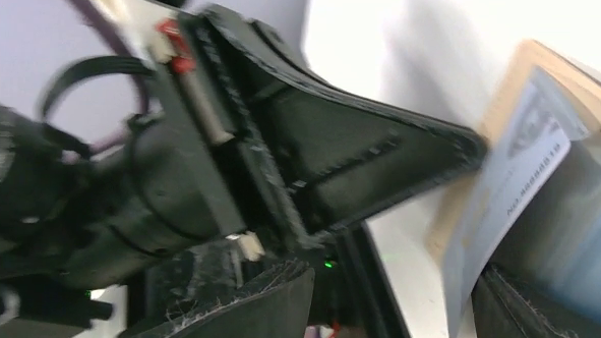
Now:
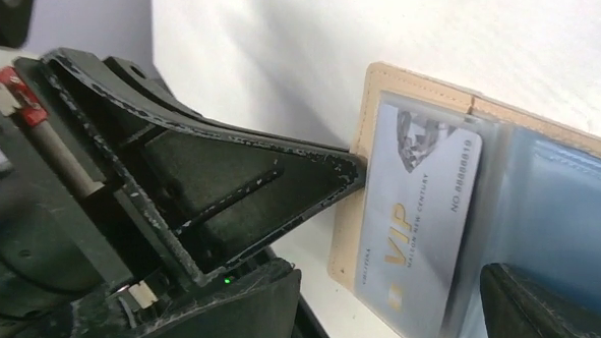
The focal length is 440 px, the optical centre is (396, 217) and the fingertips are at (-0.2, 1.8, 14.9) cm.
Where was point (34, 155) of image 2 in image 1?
[177, 101]
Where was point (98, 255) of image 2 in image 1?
[217, 202]
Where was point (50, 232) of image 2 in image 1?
[182, 176]
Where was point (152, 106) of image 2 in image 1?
[283, 65]
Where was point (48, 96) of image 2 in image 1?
[196, 47]
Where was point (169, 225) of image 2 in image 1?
[285, 183]
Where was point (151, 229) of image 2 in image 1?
[265, 184]
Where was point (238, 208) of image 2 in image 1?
[351, 175]
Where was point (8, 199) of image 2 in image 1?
[155, 143]
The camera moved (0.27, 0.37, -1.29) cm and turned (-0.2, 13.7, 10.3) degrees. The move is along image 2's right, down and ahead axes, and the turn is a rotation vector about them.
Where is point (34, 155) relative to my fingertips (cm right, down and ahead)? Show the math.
In image 1: (177, 101)
Lens distortion: too large to triangulate
Estimated depth ≈ 15.0 cm
Right of the camera ≈ -12.5 cm
Down from the camera ≈ -2.1 cm
From the fingertips = (right, down, depth) - fingertips = (-12.5, -2.1, 15.0) - (-0.2, 1.8, 14.9) = (-12.3, -3.9, 0.1) cm
If I closed now, would that point be between the fingertips? no
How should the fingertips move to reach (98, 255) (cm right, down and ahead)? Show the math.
In image 1: (217, 202)
Lens distortion: too large to triangulate
Estimated depth ≈ 15.8 cm
Right of the camera = (x - centre x) × depth / focal length = (98 - 396) × 15.8 / 440 = -10.7 cm
Down from the camera = (y - centre y) × depth / focal length = (255 - 217) × 15.8 / 440 = 1.4 cm
From the fingertips = (right, down, depth) - fingertips = (-10.7, 1.4, 15.8) - (-0.2, 1.8, 14.9) = (-10.5, -0.4, 0.9) cm
If I closed now, would that point be between the fingertips? no
